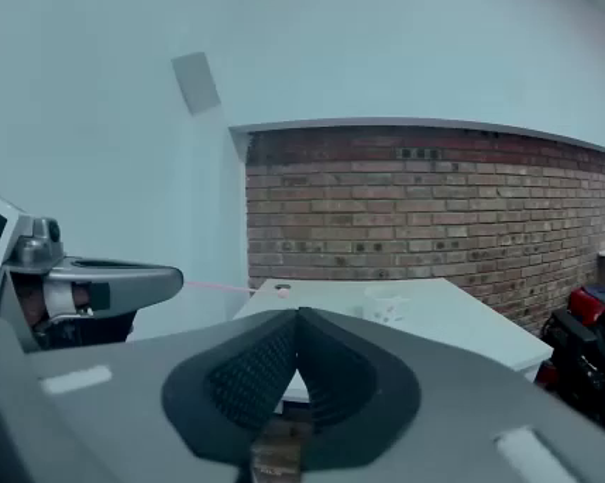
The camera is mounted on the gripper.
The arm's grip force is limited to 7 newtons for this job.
<question>Let me know how far beyond the spot at (x=150, y=51) the spot at (x=432, y=280) sits along the viewing direction. A rough figure will do.</question>
<answer>About 41 centimeters</answer>
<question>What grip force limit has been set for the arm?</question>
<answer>7 newtons</answer>
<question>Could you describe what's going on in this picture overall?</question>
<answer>A gripper with dark fingers points toward a white table set in front of a brick wall, with pale walls around it. Another grey robotic part sticks in from the left, and a thin pink line runs from near its tip toward the table. Some red and black equipment is partly visible on the right.</answer>
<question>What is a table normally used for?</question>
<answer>Holding things or working on</answer>
<question>In this picture, how far from the camera is the spot at (x=439, y=152)? A rough figure will do.</question>
<answer>About 81 centimeters</answer>
<question>Find the depth of the spot at (x=387, y=306). A rough figure will do.</question>
<answer>About 54 centimeters</answer>
<question>What's the camera depth reading for the spot at (x=430, y=109)? A rough figure will do.</question>
<answer>About 66 centimeters</answer>
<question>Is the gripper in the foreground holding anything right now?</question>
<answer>No, its dark fingertips are closed together with nothing visible between them.</answer>
